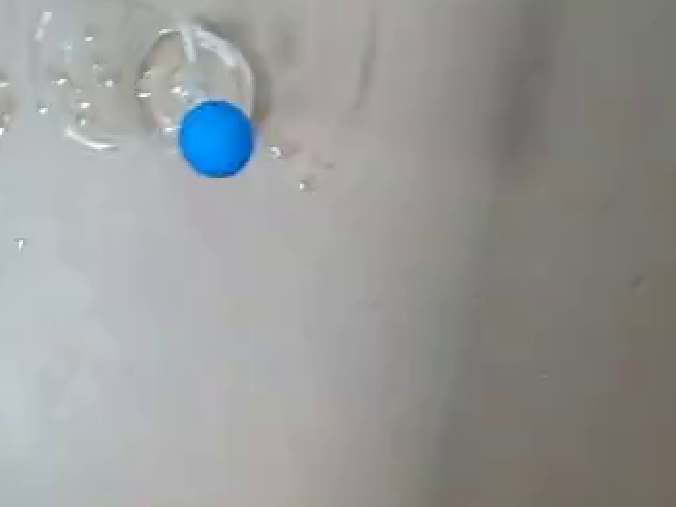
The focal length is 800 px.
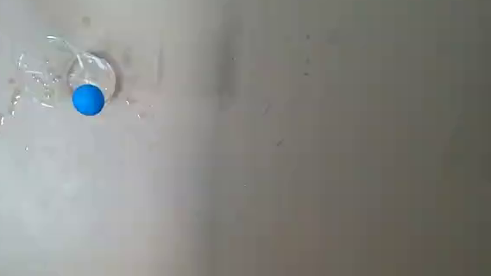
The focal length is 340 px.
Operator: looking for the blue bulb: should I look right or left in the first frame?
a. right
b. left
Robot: b. left
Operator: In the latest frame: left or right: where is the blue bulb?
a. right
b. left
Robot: b. left
